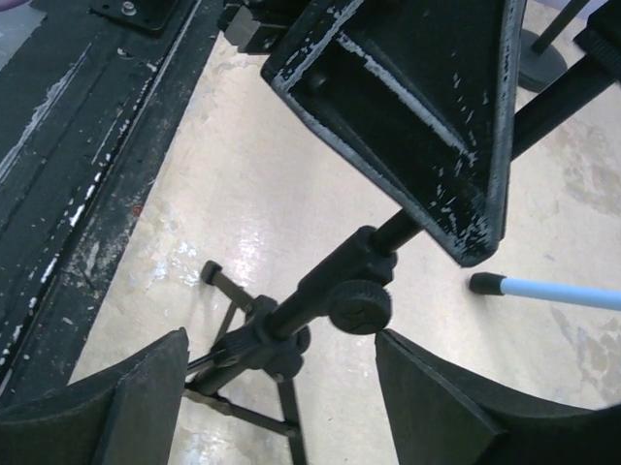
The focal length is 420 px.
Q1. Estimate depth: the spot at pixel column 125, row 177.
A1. 33.1 cm

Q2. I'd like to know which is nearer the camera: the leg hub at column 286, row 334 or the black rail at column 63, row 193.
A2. the leg hub

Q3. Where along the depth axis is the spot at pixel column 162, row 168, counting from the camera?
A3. 34.4 cm

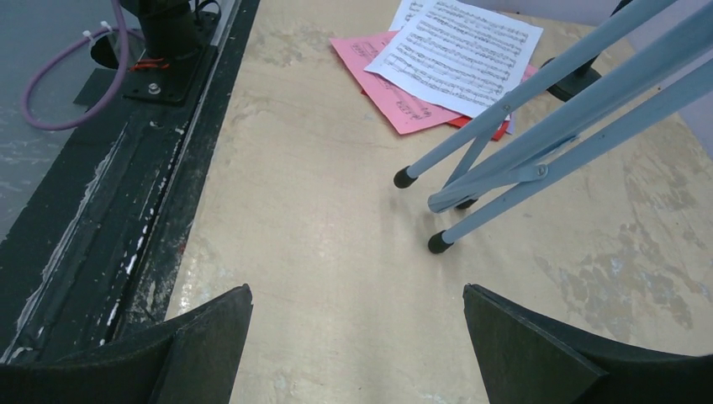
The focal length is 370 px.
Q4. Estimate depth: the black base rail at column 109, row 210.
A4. 35.3 cm

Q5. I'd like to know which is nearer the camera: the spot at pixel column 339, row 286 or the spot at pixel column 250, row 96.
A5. the spot at pixel column 339, row 286

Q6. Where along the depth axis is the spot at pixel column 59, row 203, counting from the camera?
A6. 34.7 cm

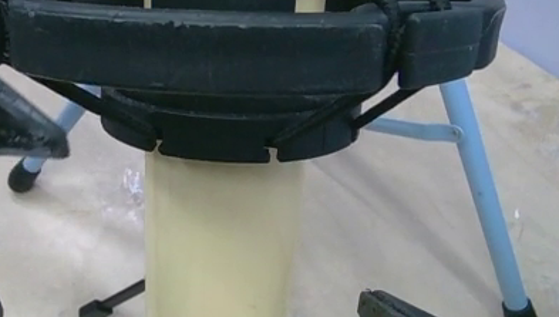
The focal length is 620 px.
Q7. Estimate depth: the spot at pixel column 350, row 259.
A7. 44.5 cm

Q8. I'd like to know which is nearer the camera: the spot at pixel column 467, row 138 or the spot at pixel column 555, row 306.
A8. the spot at pixel column 467, row 138

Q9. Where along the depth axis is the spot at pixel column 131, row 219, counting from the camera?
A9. 44.4 cm

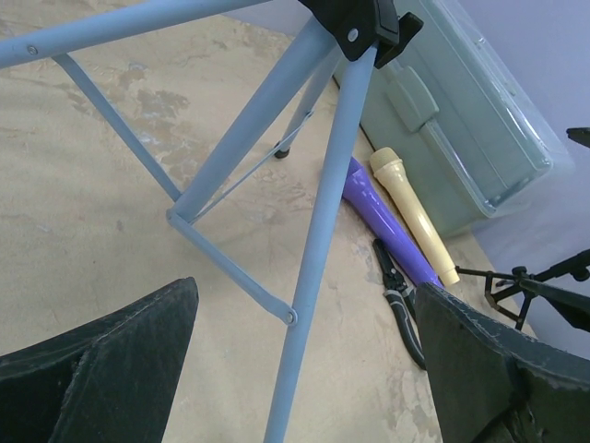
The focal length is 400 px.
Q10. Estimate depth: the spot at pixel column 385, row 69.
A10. 62.7 cm

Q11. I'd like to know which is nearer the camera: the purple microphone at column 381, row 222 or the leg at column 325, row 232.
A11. the leg

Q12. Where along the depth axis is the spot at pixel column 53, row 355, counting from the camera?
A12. 8.1 cm

